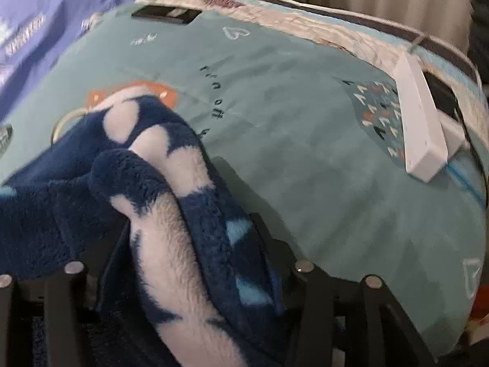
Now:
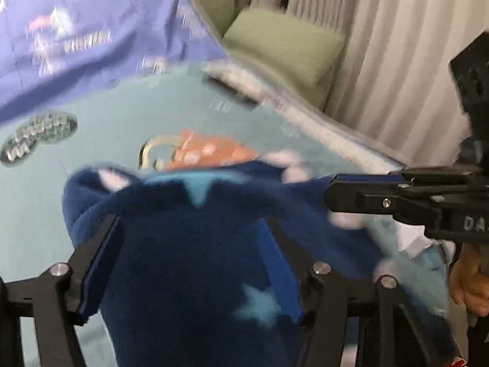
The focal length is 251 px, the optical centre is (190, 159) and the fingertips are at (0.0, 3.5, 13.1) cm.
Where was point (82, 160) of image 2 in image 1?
[15, 165]
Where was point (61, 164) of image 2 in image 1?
[3, 177]
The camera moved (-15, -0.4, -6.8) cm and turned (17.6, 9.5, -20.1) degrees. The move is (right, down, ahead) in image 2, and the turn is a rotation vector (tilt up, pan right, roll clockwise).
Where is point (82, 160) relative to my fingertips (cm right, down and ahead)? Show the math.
In image 1: (15, 165)
Lens distortion: too large to triangulate
Estimated depth: about 31.8 cm
Right of the camera: about -14.7 cm
Down from the camera: about 0.1 cm
From the fingertips = (right, down, depth) - fingertips = (-14.7, 0.1, 31.8) - (0.0, 3.5, 13.1) = (-14.7, -3.4, 18.7) cm
Between the fingers? no
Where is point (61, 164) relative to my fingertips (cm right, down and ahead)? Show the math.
In image 1: (3, 177)
Lens distortion: too large to triangulate
Estimated depth: about 30.8 cm
Right of the camera: about -17.5 cm
Down from the camera: about 0.6 cm
From the fingertips = (right, down, depth) - fingertips = (-17.5, 0.6, 30.8) - (0.0, 3.5, 13.1) = (-17.5, -2.9, 17.7) cm
Between the fingers? no
